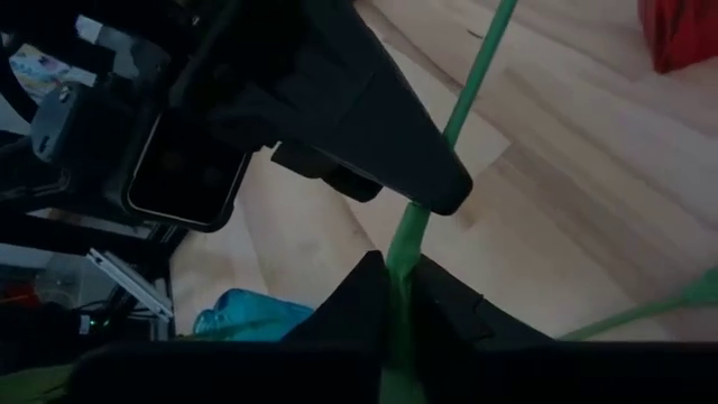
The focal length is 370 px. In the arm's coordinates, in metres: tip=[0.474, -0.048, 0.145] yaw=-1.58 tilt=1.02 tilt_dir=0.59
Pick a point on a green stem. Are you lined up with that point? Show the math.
Green stem: at (412, 233)
Going straight down, the gripper lands at: (556, 314)
Gap right in the picture ≈ 0.016 m (as if seen from straight overhead; perspective puts the point's pixel left of the landing spot)
Gap up in the picture ≈ 0.003 m
Picture right, in the arm's axes = (cos(yaw), sin(yaw)) = (cos(-1.58), sin(-1.58)) = (-0.009, -1.000)
Picture up, in the arm's axes = (-sin(yaw), cos(yaw)) = (1.000, -0.009)
Move = gap right · picture right + gap up · picture up = 0.016 · (-0.009, -1.000) + 0.003 · (1.000, -0.009) = (0.003, -0.016) m
New position = tip + move = (0.474, -0.048) + (0.003, -0.016) = (0.477, -0.064) m
Length of the move = √(0.003² + (-0.016)²) = 0.016 m
Lined up (within 0.02 m)? 0.016 < 0.02, so yes
